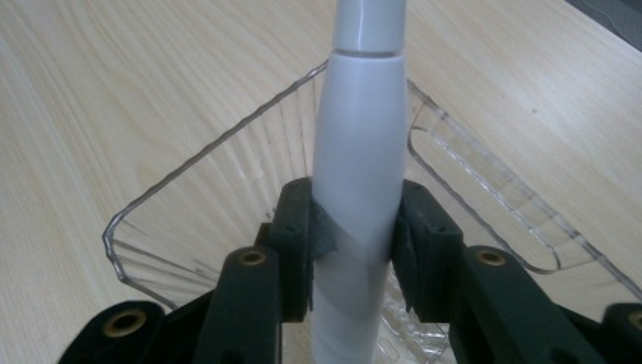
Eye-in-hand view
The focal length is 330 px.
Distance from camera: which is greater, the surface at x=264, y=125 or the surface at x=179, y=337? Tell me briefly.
The more distant is the surface at x=264, y=125.
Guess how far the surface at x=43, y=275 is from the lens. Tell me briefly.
I'd estimate 18.2cm.
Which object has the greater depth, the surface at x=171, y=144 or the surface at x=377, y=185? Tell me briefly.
The surface at x=171, y=144 is deeper.
